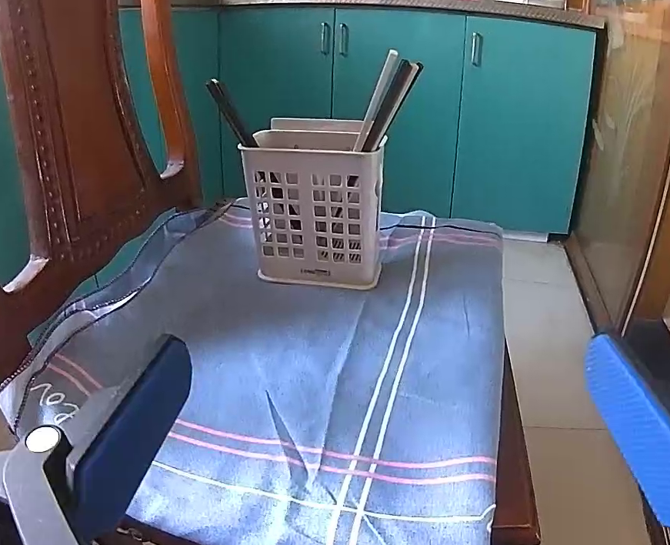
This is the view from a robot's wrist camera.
In camera coordinates, the surface at (125, 312) has a depth of 44.0 centimeters.
The surface at (225, 399) is at a depth of 36.2 centimeters.
Between the surface at (365, 478) and the surface at (581, 59), the nearer to the camera turns out to be the surface at (365, 478).
Straight-line distance, the surface at (511, 302) to the surface at (581, 59): 77.1 centimeters.
The camera is separated from the surface at (498, 223) by 151.9 centimeters.
Seen from the camera, the surface at (511, 302) lies at a depth of 124.2 centimeters.
